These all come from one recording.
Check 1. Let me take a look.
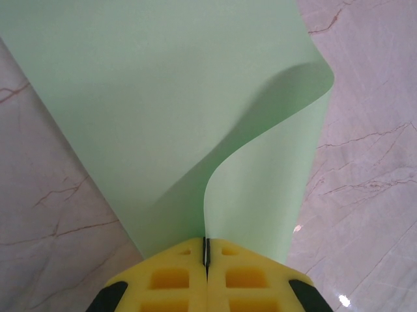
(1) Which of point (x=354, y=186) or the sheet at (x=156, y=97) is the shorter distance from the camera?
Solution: the sheet at (x=156, y=97)
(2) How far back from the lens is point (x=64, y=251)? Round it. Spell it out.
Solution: seven centimetres
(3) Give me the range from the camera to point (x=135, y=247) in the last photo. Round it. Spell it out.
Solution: eight centimetres
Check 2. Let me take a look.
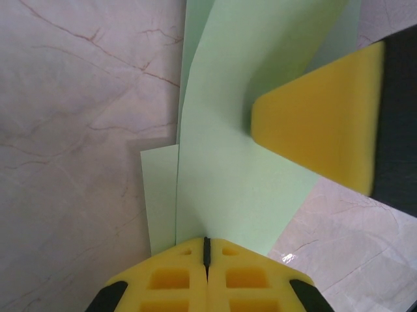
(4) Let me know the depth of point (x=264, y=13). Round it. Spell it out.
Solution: nine centimetres
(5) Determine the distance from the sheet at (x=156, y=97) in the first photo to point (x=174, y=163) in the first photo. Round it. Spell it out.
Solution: two centimetres
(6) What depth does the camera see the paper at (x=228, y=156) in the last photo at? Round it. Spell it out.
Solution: nine centimetres
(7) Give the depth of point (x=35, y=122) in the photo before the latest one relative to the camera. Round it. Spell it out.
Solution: seven centimetres
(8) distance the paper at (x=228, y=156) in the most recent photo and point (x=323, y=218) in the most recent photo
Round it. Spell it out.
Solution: eight centimetres
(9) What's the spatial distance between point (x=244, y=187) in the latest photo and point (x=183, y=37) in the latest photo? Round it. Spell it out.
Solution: six centimetres
